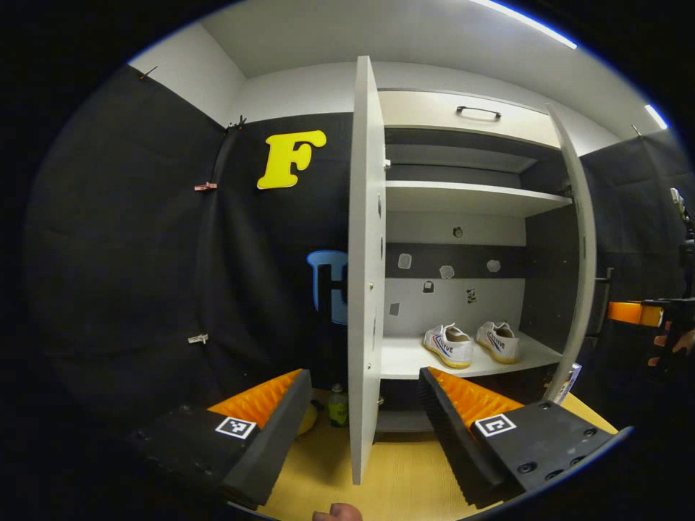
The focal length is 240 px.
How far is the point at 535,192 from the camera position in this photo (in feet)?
1.30

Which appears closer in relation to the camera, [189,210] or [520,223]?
[520,223]

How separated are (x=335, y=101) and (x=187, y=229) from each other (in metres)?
1.01

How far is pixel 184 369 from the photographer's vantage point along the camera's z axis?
2.120 ft

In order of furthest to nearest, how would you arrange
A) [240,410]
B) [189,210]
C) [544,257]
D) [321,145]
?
[321,145] > [189,210] > [544,257] > [240,410]

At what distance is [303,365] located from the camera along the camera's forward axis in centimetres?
91.7

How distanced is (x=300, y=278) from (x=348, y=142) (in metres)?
0.70

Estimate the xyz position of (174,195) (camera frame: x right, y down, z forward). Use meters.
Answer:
(-0.707, -0.301, 0.711)

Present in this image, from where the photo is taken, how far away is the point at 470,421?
6.9 cm

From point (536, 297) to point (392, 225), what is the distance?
1.750 feet

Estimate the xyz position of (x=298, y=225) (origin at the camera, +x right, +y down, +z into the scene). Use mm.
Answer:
(-201, -162, 922)

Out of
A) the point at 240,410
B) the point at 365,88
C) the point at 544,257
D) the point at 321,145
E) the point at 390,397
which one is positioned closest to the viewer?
the point at 240,410

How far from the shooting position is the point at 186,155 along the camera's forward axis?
73.5cm

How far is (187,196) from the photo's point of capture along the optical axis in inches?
30.95

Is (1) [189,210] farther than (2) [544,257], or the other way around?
(1) [189,210]

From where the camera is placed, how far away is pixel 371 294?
21.9 cm

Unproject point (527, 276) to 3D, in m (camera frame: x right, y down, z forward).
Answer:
(0.586, 0.059, 0.589)

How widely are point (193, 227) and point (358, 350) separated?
0.96 m

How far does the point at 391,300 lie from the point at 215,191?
0.92 metres

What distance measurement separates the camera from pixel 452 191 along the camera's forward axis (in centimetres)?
45.8

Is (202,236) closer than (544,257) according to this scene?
No

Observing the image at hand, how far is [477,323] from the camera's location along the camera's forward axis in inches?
25.52

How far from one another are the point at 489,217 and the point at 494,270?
0.20 m
